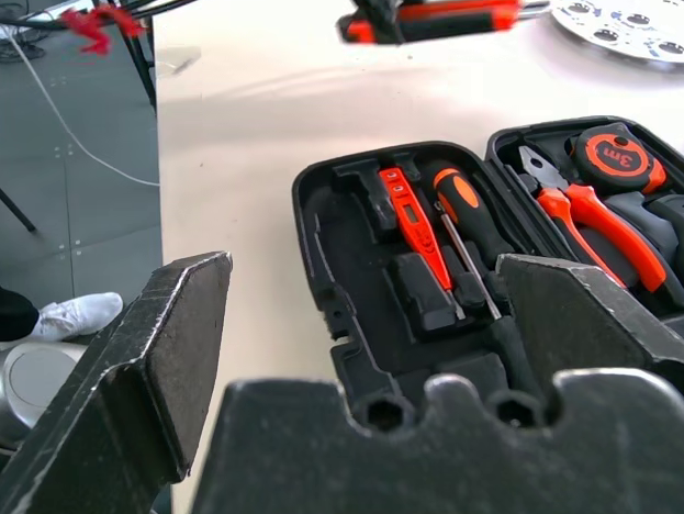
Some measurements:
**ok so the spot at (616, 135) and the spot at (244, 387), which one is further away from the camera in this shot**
the spot at (616, 135)

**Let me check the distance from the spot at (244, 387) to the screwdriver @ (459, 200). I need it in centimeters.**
25.8cm

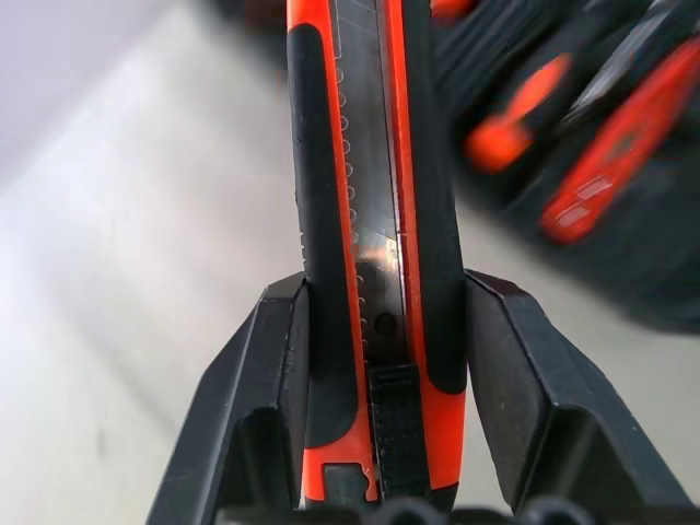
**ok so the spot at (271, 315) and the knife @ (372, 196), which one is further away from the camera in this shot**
the knife @ (372, 196)

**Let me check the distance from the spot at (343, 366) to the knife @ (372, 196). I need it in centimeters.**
3.8cm

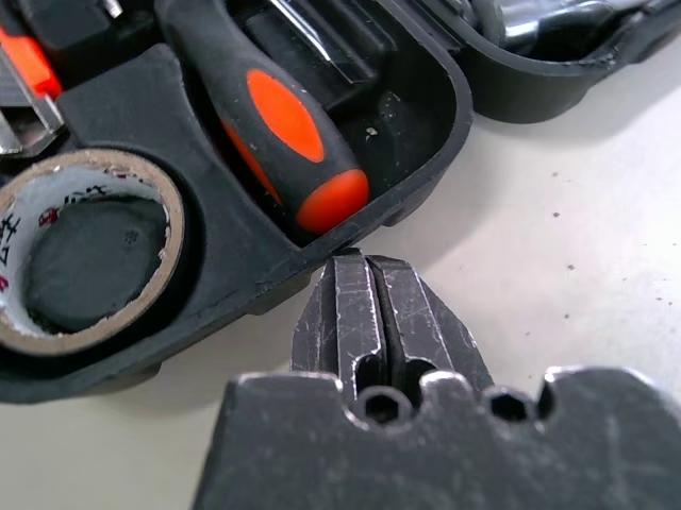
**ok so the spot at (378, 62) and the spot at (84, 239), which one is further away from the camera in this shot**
the spot at (378, 62)

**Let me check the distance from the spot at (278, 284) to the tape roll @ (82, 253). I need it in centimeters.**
5.7cm

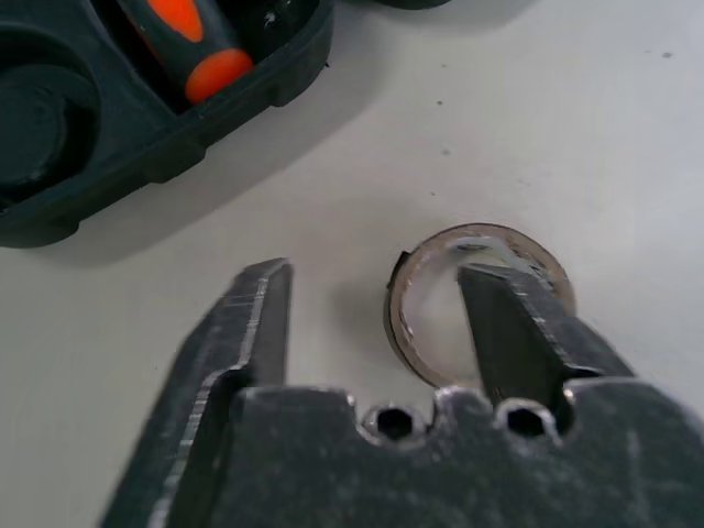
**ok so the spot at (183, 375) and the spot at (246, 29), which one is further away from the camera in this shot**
the spot at (246, 29)

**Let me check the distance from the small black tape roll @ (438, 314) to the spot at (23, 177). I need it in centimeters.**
12.1cm

